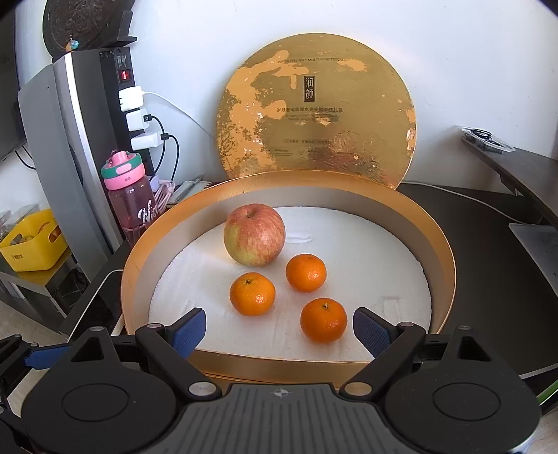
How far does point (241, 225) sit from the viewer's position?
0.31 m

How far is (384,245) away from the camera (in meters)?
0.35

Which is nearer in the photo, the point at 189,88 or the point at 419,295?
the point at 419,295

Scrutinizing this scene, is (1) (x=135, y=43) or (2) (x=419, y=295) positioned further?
(1) (x=135, y=43)

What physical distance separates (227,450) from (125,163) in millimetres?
389

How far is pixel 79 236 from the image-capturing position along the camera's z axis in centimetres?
50.8

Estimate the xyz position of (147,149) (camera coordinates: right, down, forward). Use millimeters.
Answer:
(-296, -179, 531)

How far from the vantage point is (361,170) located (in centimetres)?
41.9

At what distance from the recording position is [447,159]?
0.50m

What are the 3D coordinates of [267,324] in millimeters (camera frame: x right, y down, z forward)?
(-12, 102, 264)

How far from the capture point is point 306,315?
9.20 inches

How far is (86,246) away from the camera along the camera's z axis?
0.52 m

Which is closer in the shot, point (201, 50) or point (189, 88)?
point (201, 50)

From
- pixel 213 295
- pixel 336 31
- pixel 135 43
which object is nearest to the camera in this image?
pixel 213 295

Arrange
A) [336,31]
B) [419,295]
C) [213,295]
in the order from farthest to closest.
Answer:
[336,31] > [213,295] > [419,295]

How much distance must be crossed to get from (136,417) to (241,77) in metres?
0.52

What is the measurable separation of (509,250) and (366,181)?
0.960 feet

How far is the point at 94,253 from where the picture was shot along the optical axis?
0.53 meters

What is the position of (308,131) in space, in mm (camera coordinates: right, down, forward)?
(50, -163, 431)

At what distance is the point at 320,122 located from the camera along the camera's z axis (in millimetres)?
421

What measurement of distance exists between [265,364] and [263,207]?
0.20 meters

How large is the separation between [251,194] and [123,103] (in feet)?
1.10

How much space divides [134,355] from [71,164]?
533 millimetres
